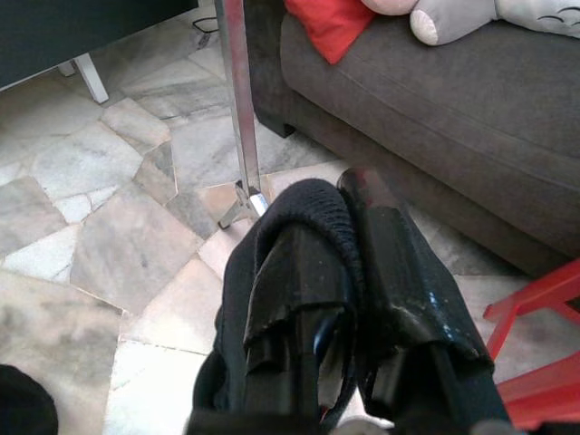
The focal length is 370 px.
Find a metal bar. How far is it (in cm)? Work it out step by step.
Position in the image: (238, 92)
Endpoints: (229, 99), (251, 97)
Apparent size = √((251 − 229)² + (99 − 97)²) = 22 px
Physical size ≈ 2.6 cm
Depth = focal length × physical size ÷ apparent size = 370 × 2.6 ÷ 22 = 43.7 cm
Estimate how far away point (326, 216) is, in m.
0.067
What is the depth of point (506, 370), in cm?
71.9
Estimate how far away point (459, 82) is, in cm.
60.1
